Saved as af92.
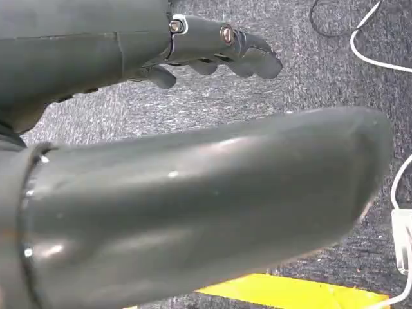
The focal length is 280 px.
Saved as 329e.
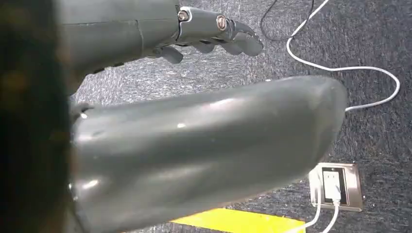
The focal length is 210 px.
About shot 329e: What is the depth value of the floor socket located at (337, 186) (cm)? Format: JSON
{"value_cm": 47.3}

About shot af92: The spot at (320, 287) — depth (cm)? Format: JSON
{"value_cm": 47.8}

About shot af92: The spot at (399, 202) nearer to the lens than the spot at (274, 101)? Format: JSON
{"value": true}

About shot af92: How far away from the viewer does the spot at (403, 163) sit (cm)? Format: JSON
{"value_cm": 46.9}

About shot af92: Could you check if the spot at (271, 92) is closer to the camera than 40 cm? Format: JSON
{"value": false}

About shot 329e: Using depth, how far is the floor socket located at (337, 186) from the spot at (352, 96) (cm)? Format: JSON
{"value_cm": 23.1}

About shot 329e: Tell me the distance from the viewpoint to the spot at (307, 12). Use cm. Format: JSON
{"value_cm": 63.2}

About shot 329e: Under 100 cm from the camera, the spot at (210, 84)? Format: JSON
{"value": true}

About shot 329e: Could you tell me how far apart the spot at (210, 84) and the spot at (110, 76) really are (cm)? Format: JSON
{"value_cm": 39.9}

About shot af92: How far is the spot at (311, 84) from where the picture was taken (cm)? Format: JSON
{"value_cm": 58.5}

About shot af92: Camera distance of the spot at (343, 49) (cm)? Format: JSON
{"value_cm": 57.3}

